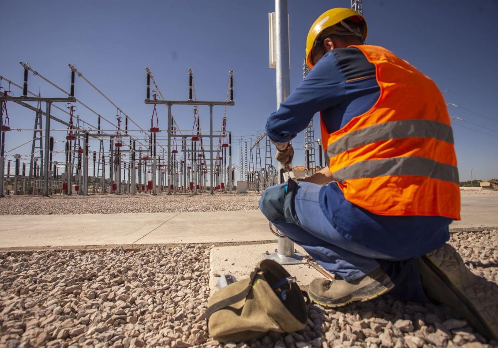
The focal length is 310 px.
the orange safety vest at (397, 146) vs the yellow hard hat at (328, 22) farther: The yellow hard hat.
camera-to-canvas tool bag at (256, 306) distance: 1043 millimeters.
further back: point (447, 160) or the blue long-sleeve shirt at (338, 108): The blue long-sleeve shirt at (338, 108).
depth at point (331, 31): 1285 millimeters.
